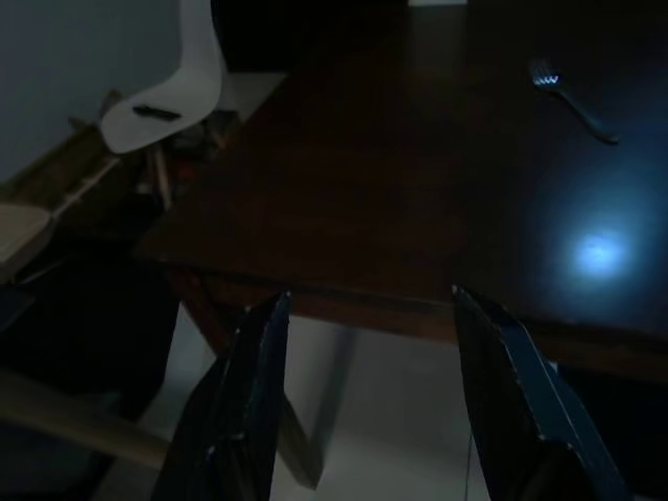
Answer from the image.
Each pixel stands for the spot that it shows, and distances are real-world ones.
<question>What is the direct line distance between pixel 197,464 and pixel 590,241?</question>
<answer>~31.1 cm</answer>
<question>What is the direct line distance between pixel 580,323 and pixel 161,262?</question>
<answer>~31.2 cm</answer>
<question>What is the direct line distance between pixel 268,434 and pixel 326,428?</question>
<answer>~84.3 cm</answer>
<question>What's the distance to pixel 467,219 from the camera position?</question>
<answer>Approximately 33.1 cm.</answer>
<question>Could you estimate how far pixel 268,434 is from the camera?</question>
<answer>I'd estimate 8.1 cm.</answer>
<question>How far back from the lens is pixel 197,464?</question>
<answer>Its depth is about 6.3 cm.</answer>
